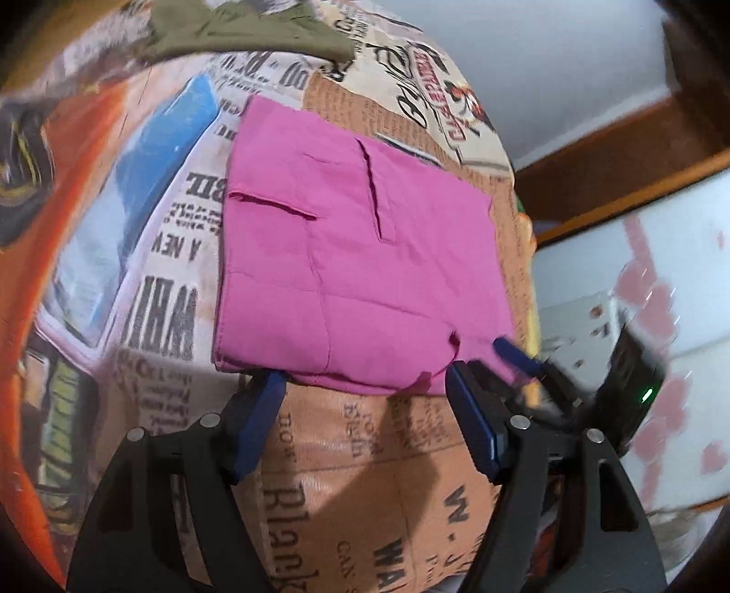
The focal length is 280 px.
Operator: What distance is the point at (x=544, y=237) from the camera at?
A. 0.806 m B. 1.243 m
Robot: B.
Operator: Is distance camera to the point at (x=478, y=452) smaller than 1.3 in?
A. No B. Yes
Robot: A.
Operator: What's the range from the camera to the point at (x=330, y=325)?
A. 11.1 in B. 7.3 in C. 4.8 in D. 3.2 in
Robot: C.
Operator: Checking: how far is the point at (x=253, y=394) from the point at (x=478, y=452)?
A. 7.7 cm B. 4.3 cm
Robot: A.
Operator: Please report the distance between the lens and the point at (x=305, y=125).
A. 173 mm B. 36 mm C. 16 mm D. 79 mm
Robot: A.
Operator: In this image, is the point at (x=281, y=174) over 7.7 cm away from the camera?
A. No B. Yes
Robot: B.
